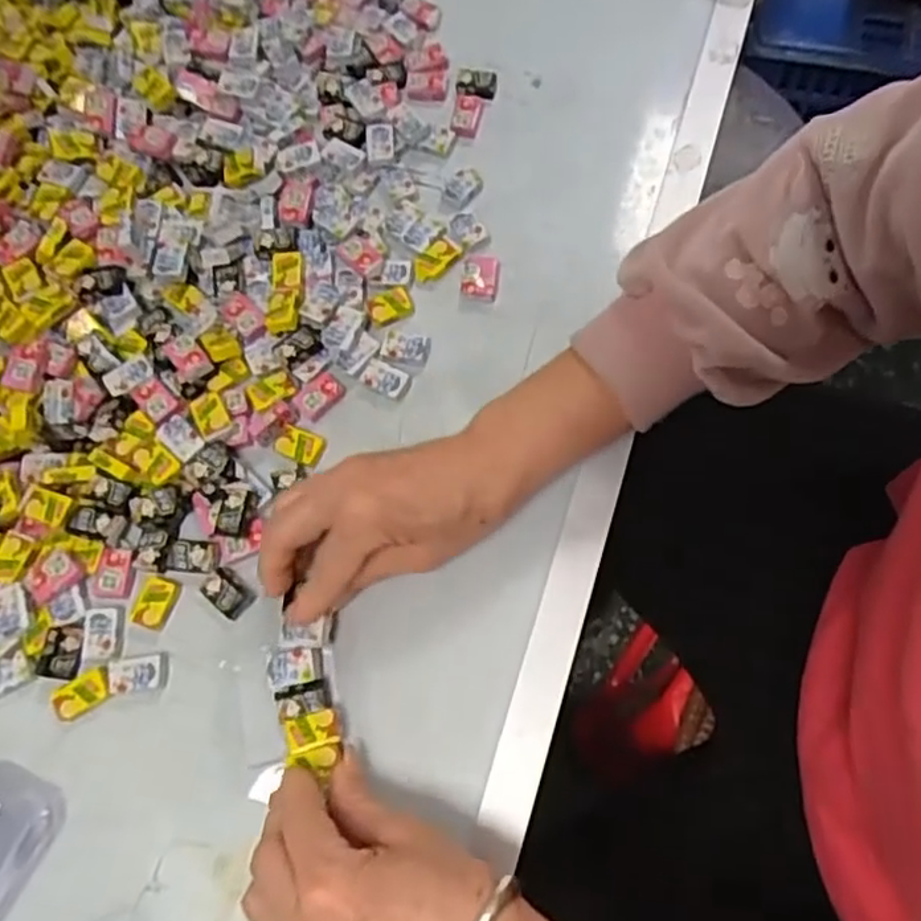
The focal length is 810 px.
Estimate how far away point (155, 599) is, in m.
0.421
